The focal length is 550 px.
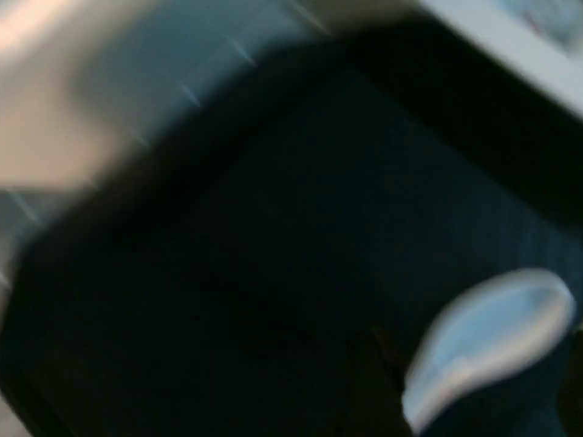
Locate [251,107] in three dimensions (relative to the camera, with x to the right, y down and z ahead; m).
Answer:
(-0.022, -0.060, 0.299)

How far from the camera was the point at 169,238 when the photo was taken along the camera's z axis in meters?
0.300

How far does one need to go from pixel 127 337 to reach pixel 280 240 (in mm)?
99

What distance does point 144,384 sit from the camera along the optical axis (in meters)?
0.291

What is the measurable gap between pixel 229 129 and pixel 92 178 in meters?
0.085

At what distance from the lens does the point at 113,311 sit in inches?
11.79

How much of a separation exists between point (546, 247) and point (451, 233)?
0.043m

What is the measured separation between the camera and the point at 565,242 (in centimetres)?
26.4

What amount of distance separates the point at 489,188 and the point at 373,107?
0.070 meters

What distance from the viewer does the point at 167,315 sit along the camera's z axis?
29.4cm

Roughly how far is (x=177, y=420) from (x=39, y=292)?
0.108 m

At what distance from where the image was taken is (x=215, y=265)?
0.293 meters

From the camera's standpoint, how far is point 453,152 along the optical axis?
0.910ft

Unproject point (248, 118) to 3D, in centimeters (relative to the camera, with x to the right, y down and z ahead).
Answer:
(-2.3, -5.4, 29.8)

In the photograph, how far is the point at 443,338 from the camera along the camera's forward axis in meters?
0.269

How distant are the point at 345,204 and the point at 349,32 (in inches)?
3.56

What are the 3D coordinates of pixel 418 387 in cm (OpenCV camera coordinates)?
(6.1, 8.2, 26.8)

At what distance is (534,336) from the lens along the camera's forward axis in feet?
0.859
